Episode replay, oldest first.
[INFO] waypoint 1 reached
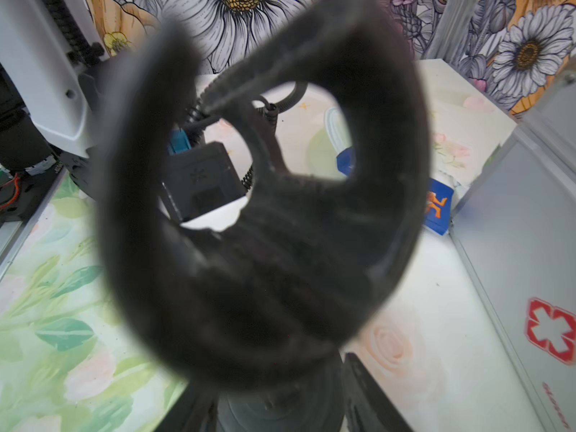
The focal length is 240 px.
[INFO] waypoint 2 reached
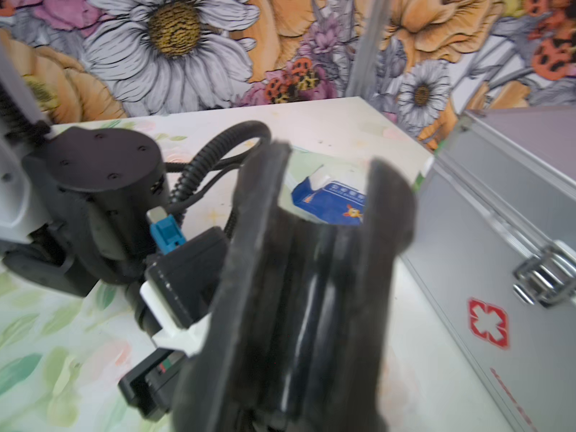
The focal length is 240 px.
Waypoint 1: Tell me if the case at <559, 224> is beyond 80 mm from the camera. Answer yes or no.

Yes.

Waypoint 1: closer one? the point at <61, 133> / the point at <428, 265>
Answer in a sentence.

It looks like the point at <61, 133> is nearer.

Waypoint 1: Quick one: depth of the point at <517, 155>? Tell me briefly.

Estimated at 193 mm.

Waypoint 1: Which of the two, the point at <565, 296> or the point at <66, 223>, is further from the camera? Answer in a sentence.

It would be the point at <66, 223>.

